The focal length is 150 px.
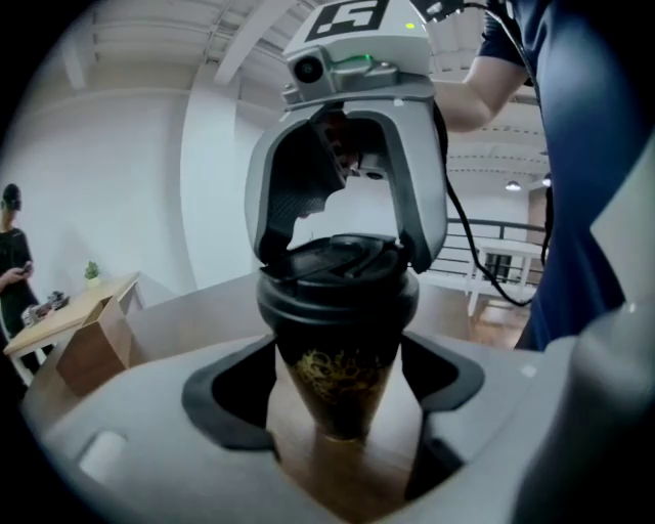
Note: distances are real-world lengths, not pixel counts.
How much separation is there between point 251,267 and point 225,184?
39.20 inches

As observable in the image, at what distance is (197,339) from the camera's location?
24.4 cm

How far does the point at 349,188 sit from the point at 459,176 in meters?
2.23

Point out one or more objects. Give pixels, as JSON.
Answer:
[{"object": "upright travel cup", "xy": [342, 393]}, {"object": "lid", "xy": [334, 264]}]

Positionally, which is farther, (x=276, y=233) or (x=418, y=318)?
(x=418, y=318)

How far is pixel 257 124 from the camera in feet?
4.78

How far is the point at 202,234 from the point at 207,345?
1387 millimetres

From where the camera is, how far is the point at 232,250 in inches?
56.21

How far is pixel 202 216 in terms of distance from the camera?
3.733 ft

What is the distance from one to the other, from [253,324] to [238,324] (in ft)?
0.12

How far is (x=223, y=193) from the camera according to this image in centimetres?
124.6

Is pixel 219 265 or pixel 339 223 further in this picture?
pixel 339 223

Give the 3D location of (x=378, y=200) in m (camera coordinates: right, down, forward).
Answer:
(1.210, -1.550, 3.752)

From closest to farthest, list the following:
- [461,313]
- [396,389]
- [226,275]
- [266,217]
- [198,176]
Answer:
1. [266,217]
2. [396,389]
3. [461,313]
4. [198,176]
5. [226,275]

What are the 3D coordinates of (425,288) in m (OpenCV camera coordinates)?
(0.291, 0.088, 0.432)

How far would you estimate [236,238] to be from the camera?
144.2 cm

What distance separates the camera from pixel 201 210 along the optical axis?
111.9cm

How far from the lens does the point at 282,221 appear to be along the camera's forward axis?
0.373 ft
